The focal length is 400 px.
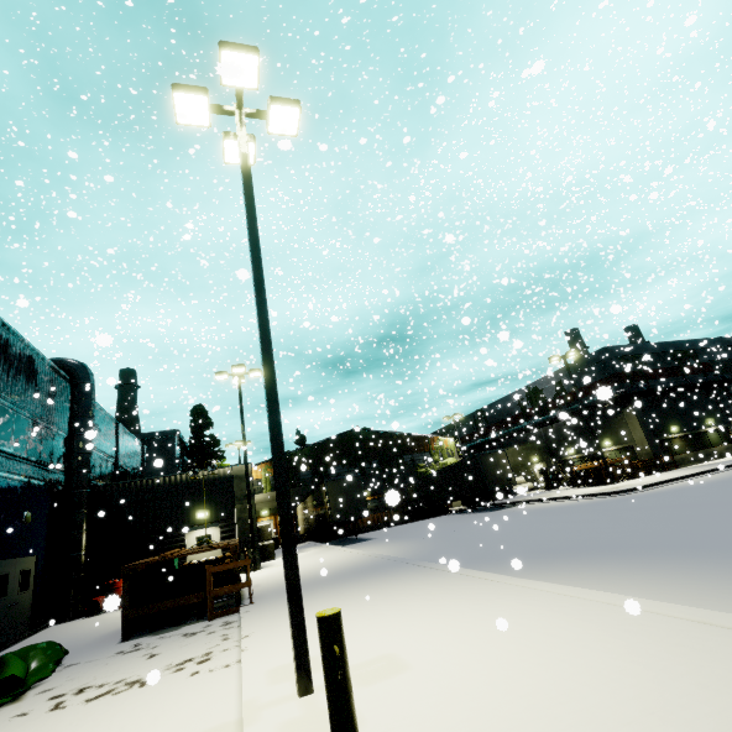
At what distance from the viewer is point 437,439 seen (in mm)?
47026

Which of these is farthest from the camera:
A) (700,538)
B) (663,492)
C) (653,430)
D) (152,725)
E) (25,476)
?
(653,430)

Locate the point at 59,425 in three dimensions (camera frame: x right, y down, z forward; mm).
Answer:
(-13884, 2722, 17692)

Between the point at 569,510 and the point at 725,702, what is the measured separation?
1985 centimetres

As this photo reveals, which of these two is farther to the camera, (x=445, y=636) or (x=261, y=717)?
(x=445, y=636)

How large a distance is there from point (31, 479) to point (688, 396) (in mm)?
47134

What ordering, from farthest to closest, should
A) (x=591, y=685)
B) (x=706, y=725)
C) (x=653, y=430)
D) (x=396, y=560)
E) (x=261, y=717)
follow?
(x=653, y=430) → (x=396, y=560) → (x=261, y=717) → (x=591, y=685) → (x=706, y=725)

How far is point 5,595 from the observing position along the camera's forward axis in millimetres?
12989

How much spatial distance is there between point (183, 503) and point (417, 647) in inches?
659

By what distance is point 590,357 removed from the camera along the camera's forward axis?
37032 millimetres

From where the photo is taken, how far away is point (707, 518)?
11827 millimetres

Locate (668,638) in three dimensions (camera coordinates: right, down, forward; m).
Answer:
(3.26, 2.95, 4.42)

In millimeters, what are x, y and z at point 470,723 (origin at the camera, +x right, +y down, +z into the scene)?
(908, 3123, 3544)

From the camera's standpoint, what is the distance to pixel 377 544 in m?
22.3

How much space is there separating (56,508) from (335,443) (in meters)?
28.4

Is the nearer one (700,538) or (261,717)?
(261,717)

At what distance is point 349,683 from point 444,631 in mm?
3382

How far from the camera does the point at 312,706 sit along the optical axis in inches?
173

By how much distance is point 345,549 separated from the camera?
19.9 m

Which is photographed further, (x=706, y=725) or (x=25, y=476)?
(x=25, y=476)

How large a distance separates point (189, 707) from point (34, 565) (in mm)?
14259

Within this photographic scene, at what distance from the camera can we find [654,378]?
3613 centimetres

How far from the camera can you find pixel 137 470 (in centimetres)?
3166
